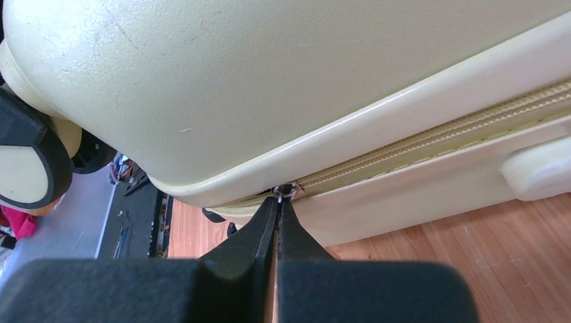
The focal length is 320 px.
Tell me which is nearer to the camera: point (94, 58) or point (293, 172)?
point (94, 58)

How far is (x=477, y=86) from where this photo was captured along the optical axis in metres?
0.100

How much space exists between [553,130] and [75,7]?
16.5cm

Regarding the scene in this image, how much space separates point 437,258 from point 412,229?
0.026 m

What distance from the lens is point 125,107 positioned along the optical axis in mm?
115

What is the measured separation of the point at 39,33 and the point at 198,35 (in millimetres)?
55

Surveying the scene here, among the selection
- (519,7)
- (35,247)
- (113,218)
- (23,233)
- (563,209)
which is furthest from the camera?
(23,233)

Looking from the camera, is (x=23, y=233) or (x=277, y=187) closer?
(x=277, y=187)

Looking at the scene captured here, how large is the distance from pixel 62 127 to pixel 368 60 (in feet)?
0.462

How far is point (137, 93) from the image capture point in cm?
11.0

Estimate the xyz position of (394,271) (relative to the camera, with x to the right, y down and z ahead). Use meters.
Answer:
(0.011, 0.011, 0.033)

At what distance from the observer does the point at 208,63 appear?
10.1 centimetres

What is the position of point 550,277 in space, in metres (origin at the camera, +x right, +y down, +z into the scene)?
(0.140, 0.061, 0.166)

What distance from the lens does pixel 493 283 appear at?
0.587 feet

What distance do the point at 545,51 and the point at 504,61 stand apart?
0.011 meters

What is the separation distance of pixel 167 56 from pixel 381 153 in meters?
0.084

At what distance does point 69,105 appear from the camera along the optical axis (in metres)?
0.117

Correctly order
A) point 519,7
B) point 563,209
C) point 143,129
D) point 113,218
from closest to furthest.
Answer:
point 519,7
point 143,129
point 563,209
point 113,218

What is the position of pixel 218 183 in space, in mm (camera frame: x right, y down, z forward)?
(-29, 9, 139)

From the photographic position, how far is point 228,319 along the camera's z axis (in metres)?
0.050

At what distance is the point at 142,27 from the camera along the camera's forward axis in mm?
95

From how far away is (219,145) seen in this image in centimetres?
12.6
